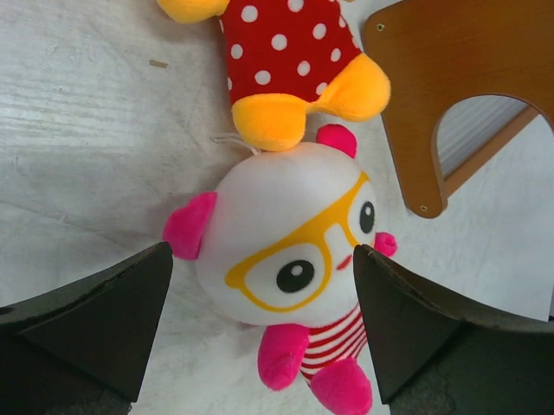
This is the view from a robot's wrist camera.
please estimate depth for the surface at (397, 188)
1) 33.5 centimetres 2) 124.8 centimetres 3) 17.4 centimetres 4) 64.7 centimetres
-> 1)
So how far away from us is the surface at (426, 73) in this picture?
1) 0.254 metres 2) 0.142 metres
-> 1)
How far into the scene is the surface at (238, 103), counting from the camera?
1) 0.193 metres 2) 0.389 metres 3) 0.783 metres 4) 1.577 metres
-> 1)
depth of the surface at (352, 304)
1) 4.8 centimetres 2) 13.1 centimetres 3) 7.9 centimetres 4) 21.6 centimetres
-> 4)
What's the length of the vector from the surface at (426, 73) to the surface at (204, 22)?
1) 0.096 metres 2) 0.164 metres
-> 2)
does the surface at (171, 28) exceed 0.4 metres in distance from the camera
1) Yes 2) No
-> 2)
